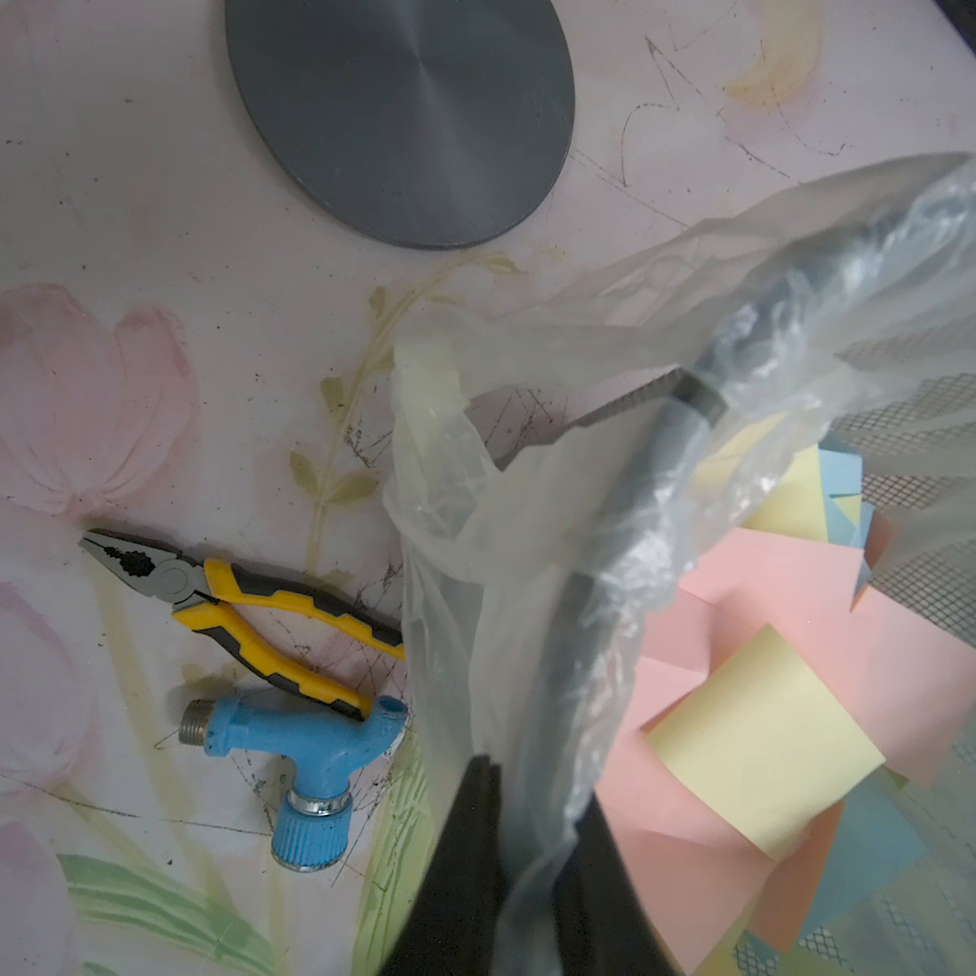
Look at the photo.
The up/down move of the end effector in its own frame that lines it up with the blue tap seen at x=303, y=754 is 0.162 m down.
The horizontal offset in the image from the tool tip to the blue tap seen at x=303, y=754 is 0.115 m left.
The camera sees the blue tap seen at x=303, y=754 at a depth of 0.285 m.
